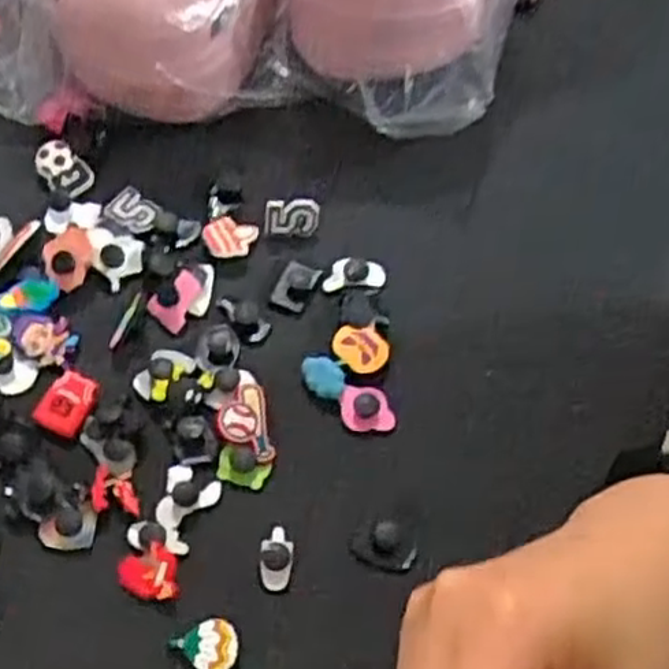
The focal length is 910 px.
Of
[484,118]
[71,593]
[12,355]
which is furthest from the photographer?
[484,118]

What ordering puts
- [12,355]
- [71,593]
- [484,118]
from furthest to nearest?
[484,118]
[12,355]
[71,593]

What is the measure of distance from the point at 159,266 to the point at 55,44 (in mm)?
127

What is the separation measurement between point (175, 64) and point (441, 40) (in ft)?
0.438

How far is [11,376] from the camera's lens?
403 millimetres

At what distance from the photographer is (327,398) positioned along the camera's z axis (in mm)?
410

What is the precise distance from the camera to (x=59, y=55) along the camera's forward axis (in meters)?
0.462

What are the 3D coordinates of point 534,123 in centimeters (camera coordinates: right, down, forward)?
(10.1, -10.7, 49.1)

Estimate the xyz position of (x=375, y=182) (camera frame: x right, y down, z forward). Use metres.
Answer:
(0.020, -0.076, 0.473)

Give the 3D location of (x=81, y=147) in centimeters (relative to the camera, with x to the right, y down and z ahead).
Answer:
(-12.6, -9.3, 45.1)

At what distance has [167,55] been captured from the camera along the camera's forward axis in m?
0.424

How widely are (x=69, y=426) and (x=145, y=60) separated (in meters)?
0.171

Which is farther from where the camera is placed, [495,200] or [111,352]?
[495,200]

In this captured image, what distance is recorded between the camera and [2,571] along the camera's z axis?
35.9 cm

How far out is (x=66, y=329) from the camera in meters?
0.412

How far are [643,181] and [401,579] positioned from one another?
0.261 m

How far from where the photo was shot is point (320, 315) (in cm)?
43.4

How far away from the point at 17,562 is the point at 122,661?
61 mm

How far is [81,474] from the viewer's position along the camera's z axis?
381 millimetres

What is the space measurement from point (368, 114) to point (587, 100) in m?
0.135

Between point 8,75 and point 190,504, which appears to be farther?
point 8,75

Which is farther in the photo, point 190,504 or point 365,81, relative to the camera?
point 365,81

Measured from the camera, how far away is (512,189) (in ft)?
1.588
